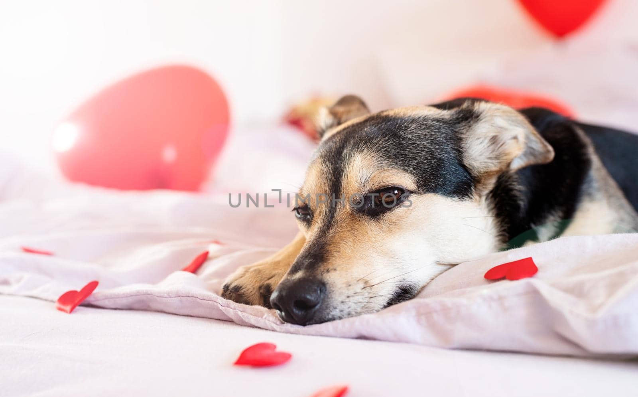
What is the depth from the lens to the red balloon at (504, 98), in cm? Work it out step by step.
Edge pixels: (454, 94), (574, 113)
Real size across the line of sight: about 18.5 cm
Apparent size = sqrt((574 - 454)^2 + (113 - 94)^2) = 121 px
Focal length: about 810 px
Distance = focal length * real size / apparent size = 810 * 18.5 / 121 = 123.8 cm
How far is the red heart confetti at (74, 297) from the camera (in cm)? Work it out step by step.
Edge pixels: (61, 311), (95, 280)
Real size across the line of sight: about 3.3 cm
Apparent size = sqrt((95 - 61)^2 + (311 - 280)^2) = 46 px
Distance = focal length * real size / apparent size = 810 * 3.3 / 46 = 58.1 cm
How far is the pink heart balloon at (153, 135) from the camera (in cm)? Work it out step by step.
Edge pixels: (57, 130), (229, 129)
Real size across the line of sight: about 22.9 cm
Apparent size = sqrt((229 - 57)^2 + (130 - 129)^2) = 172 px
Distance = focal length * real size / apparent size = 810 * 22.9 / 172 = 107.8 cm
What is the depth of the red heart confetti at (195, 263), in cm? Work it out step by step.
Edge pixels: (185, 271), (208, 250)
Real size across the line of sight: about 2.6 cm
Apparent size = sqrt((208 - 185)^2 + (271 - 250)^2) = 31 px
Distance = focal length * real size / apparent size = 810 * 2.6 / 31 = 67.9 cm
